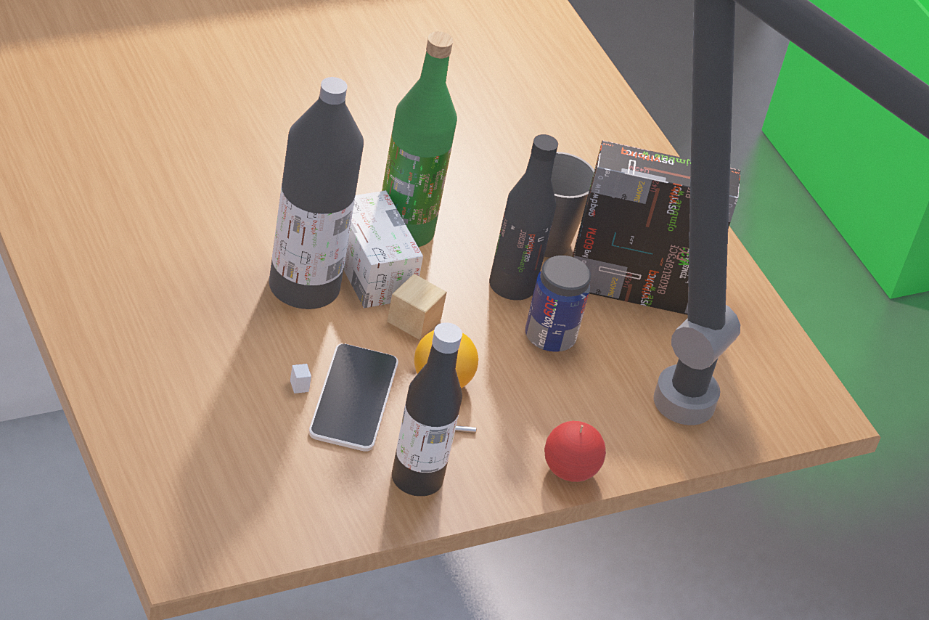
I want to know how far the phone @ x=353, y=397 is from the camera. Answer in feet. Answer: Roughly 8.6 ft
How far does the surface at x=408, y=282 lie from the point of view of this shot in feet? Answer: Roughly 8.9 ft
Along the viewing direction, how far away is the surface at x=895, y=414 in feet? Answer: Roughly 13.4 ft
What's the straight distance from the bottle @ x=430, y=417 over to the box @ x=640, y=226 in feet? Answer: Roughly 1.5 ft
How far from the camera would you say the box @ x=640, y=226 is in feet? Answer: Roughly 9.0 ft
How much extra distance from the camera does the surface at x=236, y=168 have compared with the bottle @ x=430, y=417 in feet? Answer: Roughly 1.5 ft
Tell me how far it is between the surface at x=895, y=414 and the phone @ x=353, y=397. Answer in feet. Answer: Roughly 5.6 ft
